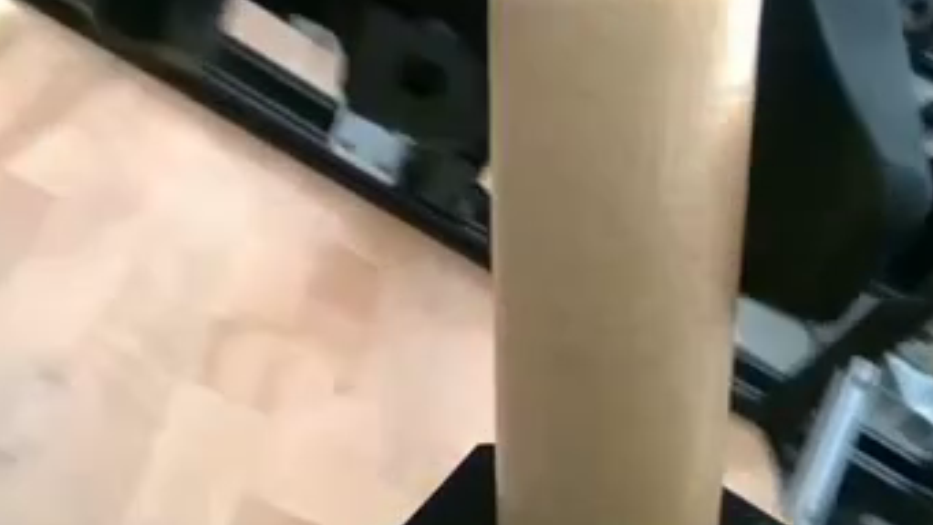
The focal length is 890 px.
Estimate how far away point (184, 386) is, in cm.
43.2
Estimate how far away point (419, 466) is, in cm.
49.0
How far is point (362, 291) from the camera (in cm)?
56.3
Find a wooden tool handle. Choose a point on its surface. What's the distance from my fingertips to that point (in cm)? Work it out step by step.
Where the fingertips would meet: pixel (554, 473), depth ≈ 11.0 cm
Wooden tool handle: pixel (627, 228), depth ≈ 6.0 cm
Ahead = object depth - fingertip depth = 6.0 - 11.0 = -5.0 cm
Right of the fingertips ≈ 0.0 cm
Down from the fingertips ≈ -2.5 cm
Total distance = √(ahead² + right² + down²) = √((-5.0)² + 0.0² + (-2.5)²) = 5.6 cm
